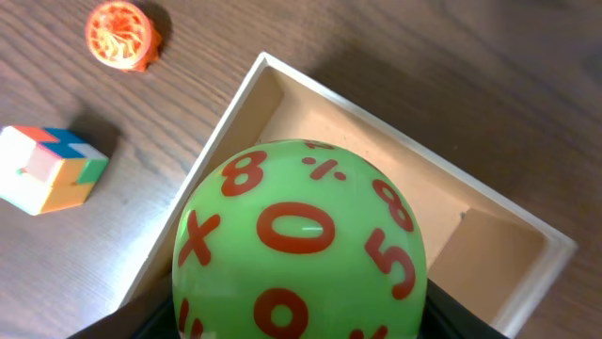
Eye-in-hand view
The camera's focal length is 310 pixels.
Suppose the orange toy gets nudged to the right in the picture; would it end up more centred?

Yes.

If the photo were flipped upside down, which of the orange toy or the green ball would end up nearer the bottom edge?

The orange toy.

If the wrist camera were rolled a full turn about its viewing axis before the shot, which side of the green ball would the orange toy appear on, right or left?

Left.

